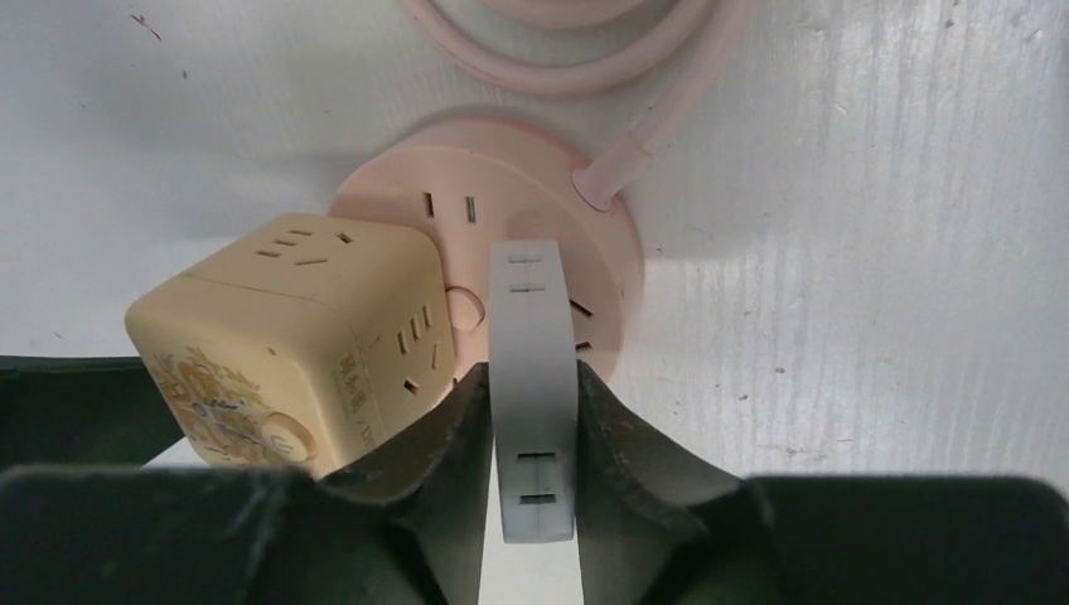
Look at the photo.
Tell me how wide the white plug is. I'd estimate 0.7 in.
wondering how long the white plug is It's about 2.8 in long.
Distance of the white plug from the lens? Somewhere near 4.5 in.
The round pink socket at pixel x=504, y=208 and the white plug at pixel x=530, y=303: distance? About 1.3 in.
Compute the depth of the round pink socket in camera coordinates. It's 5.4 in away.
